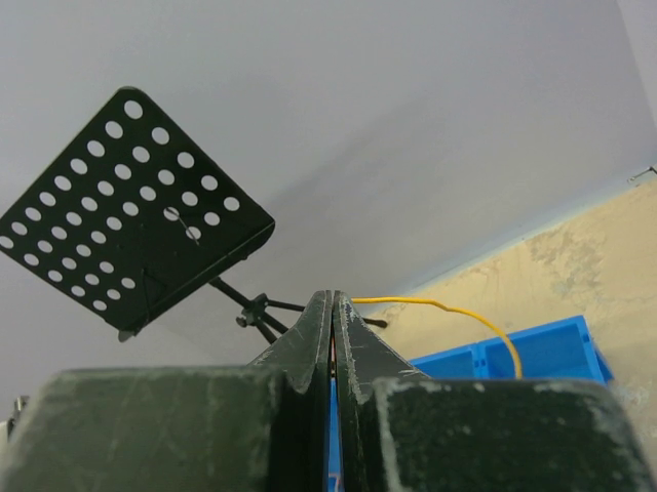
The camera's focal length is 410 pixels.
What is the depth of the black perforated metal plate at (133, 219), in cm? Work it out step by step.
Physical span ≈ 27.0 cm
Edges: (57, 157), (197, 287)
Apparent span = √((197 − 57)² + (287 − 157)²) = 191 px
Distance from the camera = focal length × physical span / apparent span = 410 × 27.0 / 191 = 58.0 cm
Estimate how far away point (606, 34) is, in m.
0.618
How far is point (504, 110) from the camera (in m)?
0.703
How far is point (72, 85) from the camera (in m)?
0.719
